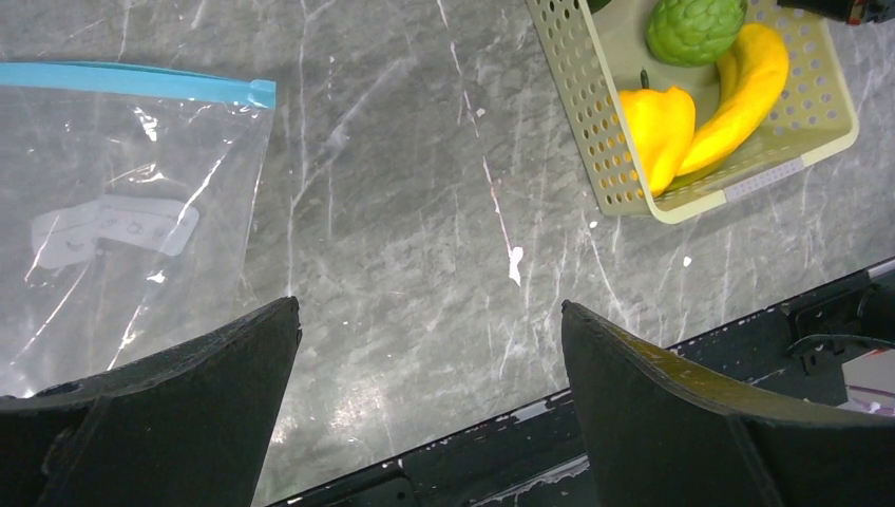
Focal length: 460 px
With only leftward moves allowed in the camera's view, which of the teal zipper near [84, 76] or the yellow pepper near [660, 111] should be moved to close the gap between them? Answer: the yellow pepper
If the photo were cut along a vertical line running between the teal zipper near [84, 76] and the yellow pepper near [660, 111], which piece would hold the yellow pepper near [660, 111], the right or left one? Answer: right
